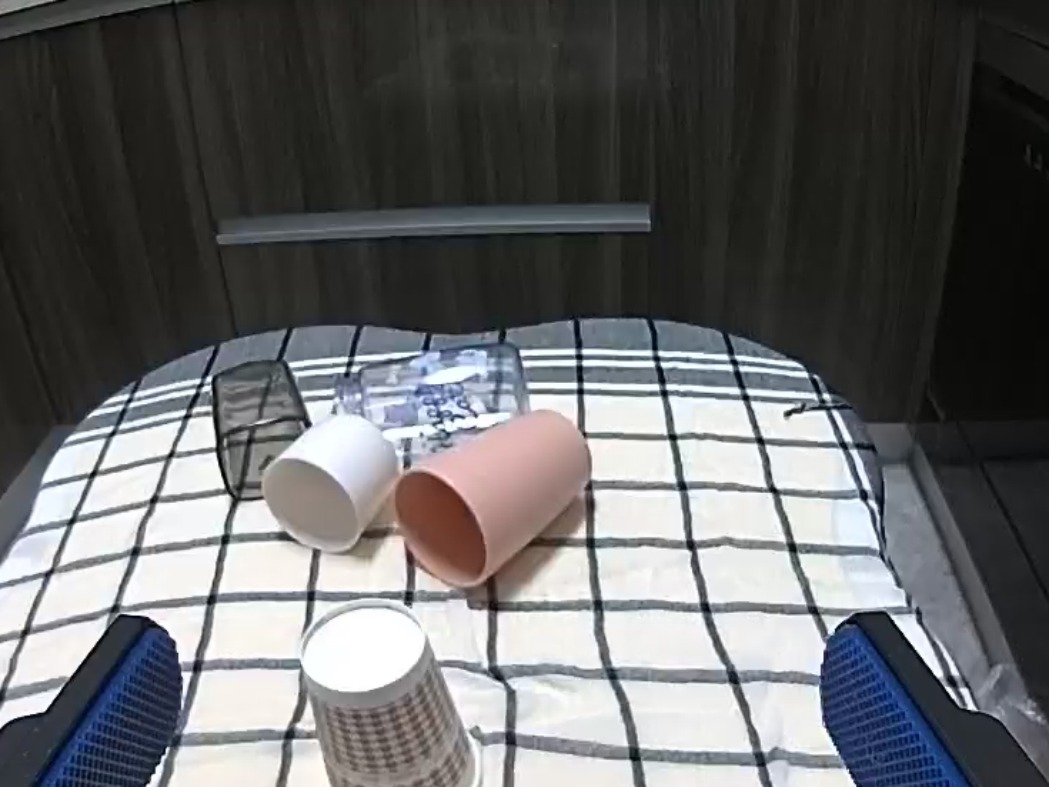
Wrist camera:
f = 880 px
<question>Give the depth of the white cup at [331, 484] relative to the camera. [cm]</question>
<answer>49.0</answer>
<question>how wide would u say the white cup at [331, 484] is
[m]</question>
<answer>0.085</answer>
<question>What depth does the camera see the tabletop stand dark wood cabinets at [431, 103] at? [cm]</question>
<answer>103.9</answer>
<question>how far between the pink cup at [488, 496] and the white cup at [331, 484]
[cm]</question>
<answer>9.4</answer>
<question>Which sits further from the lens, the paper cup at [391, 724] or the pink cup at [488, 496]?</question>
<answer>pink cup</answer>
